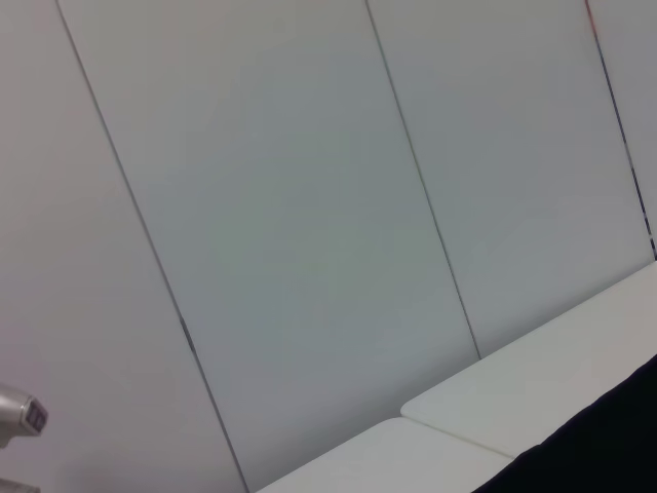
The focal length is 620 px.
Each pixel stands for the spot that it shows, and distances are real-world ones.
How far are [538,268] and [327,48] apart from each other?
1.604ft

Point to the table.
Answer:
[534,379]

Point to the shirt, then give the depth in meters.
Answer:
(606,442), 0.590 meters

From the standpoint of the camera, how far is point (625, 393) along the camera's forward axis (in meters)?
0.664

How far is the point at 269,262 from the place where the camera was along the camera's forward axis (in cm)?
84.3

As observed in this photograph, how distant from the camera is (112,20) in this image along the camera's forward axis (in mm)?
758

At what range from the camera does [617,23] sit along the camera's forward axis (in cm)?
102.4

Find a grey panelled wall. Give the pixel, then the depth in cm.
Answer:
(309, 227), 86.5 cm

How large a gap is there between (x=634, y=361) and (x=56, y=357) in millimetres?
691

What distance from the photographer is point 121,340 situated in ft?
2.529

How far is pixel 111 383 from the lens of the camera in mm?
767

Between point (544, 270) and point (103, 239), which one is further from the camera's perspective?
point (544, 270)

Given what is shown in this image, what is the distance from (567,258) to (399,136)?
1.209 feet

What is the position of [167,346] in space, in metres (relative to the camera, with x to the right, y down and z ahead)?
(-0.212, 0.124, 0.792)

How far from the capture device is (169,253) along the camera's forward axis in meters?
0.792

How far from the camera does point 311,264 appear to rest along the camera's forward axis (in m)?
0.867

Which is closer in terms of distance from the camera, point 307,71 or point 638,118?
point 307,71

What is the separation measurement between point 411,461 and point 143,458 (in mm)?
334

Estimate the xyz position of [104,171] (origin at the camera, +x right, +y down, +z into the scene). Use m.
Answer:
(-0.279, -0.094, 0.759)
